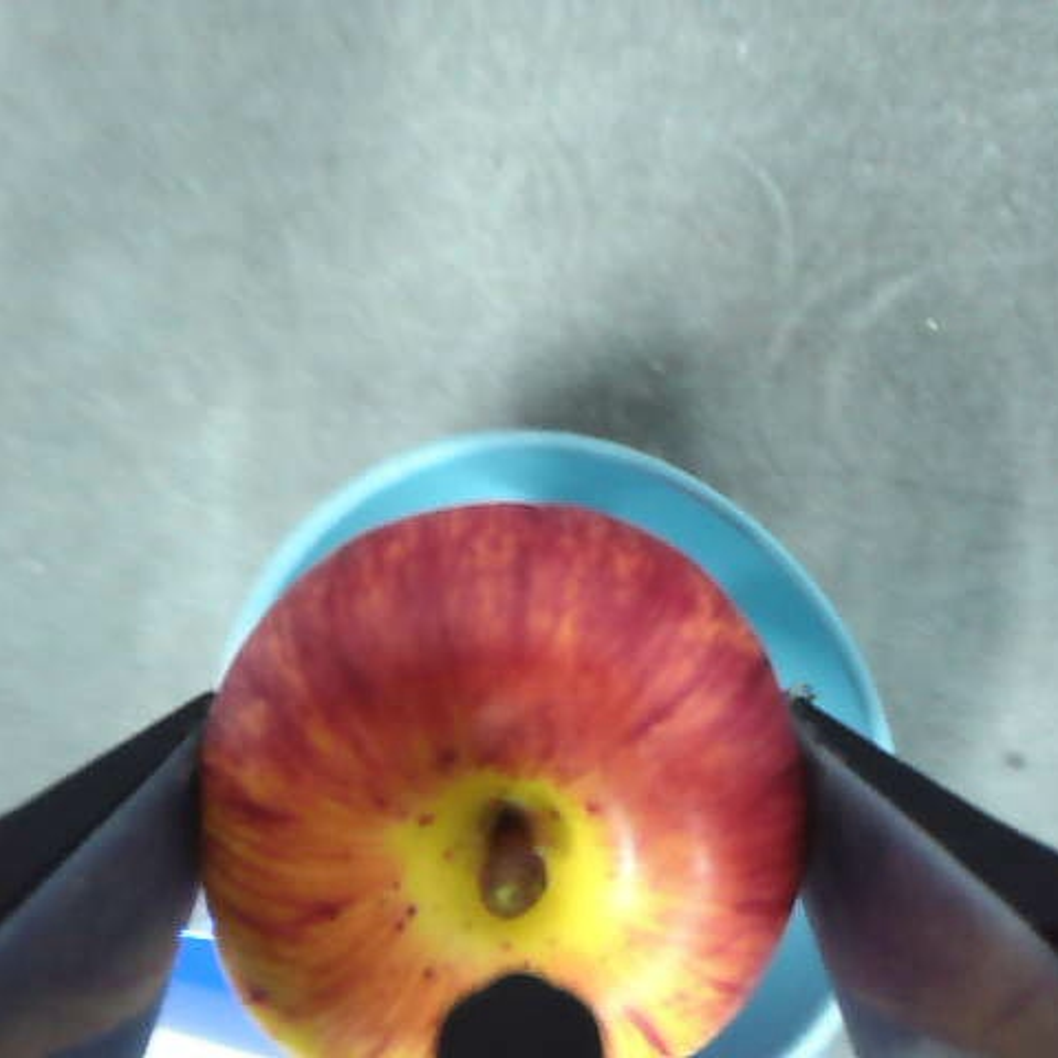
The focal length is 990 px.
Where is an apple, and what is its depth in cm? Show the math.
Position in the image: (501, 748)
Opposite edges: (203, 780), (803, 780)
Span in the image = 803 - 203 = 600 px
True span ≈ 6.5 cm
Distance from the camera = focal length × true span / span in the image = 990 × 6.5 / 600 = 10.7 cm
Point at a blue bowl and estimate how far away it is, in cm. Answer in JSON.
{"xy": [790, 1019], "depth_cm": 16.1}
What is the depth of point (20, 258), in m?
0.274
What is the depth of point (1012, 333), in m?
0.191
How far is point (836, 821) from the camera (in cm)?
11.0
